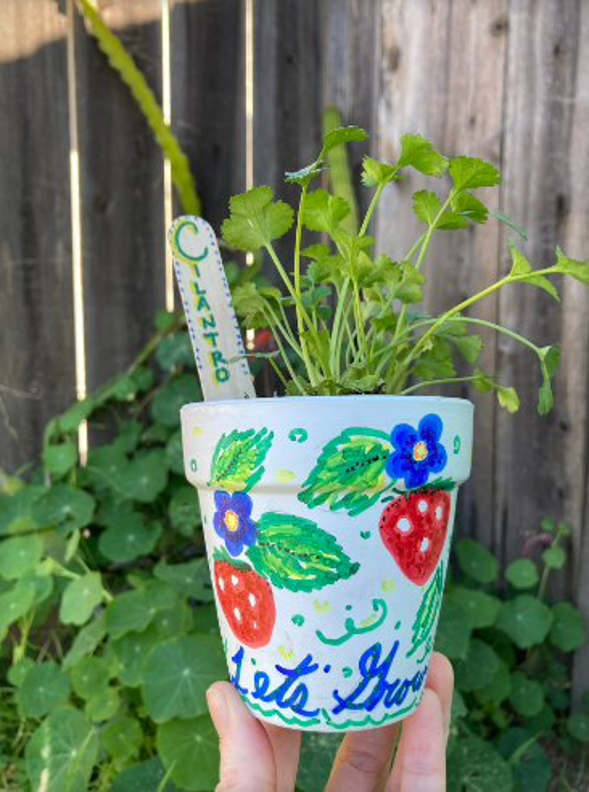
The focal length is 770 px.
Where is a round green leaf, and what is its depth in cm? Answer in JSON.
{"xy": [181, 676], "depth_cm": 37.9}
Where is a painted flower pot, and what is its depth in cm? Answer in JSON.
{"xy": [327, 548], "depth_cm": 23.6}
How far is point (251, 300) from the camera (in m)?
0.281
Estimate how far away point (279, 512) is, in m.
0.238
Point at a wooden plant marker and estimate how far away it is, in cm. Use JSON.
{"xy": [210, 311], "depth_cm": 28.6}
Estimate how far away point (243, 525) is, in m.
0.245
